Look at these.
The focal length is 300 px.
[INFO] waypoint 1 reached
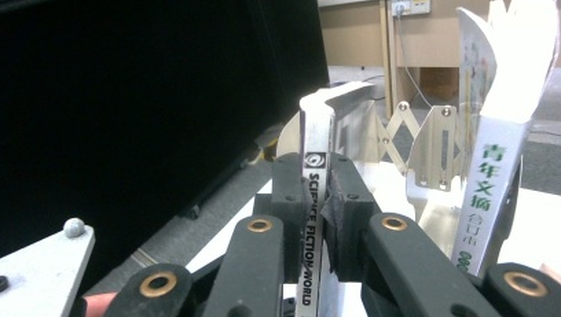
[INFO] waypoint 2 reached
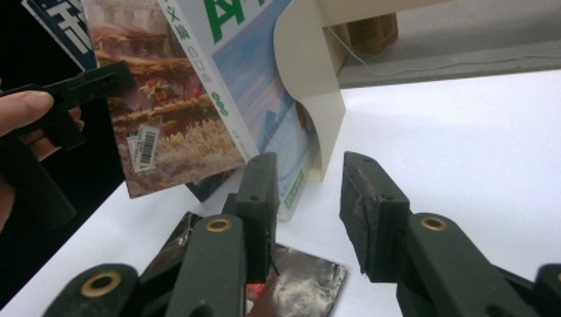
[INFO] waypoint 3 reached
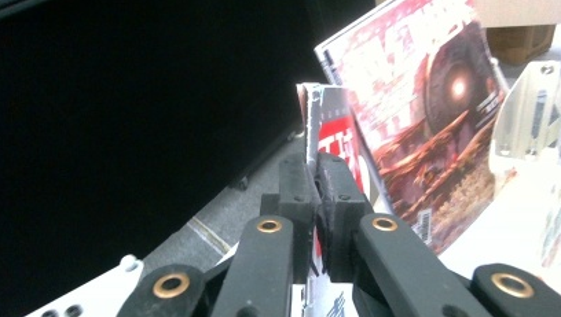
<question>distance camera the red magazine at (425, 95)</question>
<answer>roughly 0.28 m</answer>
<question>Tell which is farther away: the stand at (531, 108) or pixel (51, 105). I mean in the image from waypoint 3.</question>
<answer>pixel (51, 105)</answer>
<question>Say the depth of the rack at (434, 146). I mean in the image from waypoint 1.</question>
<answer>roughly 0.37 m</answer>
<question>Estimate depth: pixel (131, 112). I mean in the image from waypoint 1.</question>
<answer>roughly 1.10 m</answer>
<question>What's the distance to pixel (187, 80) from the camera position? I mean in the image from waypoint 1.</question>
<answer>roughly 1.25 m</answer>
